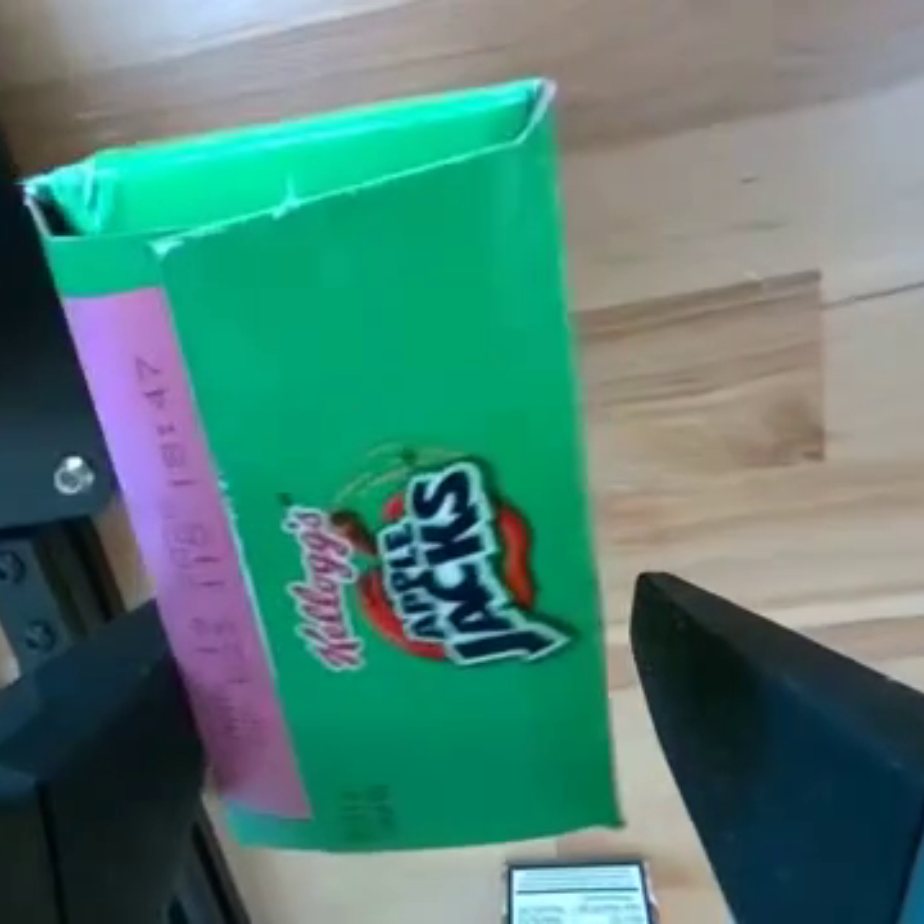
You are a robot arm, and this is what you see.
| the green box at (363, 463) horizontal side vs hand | left |
